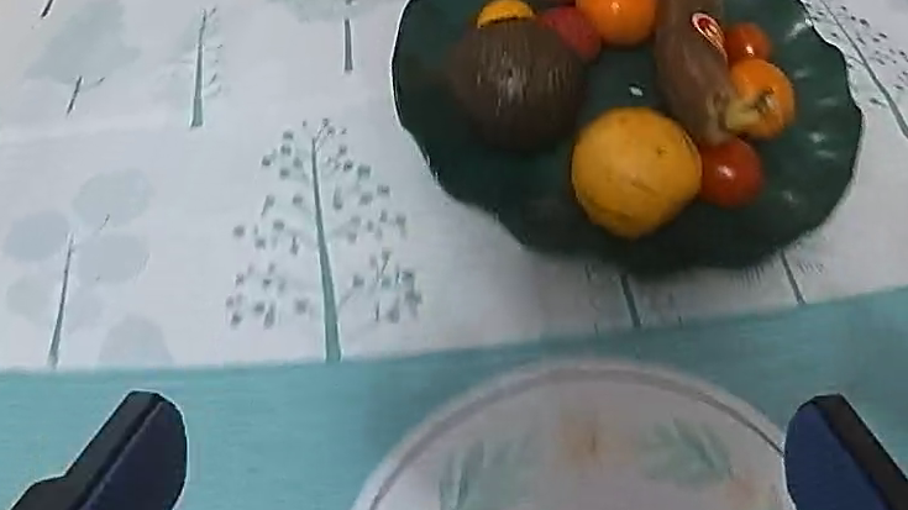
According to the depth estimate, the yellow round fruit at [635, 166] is 30.3cm from the camera.
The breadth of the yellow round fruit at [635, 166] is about 5.3cm.
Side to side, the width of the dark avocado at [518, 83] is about 5.5cm.
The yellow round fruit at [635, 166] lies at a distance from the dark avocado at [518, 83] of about 6.2cm.
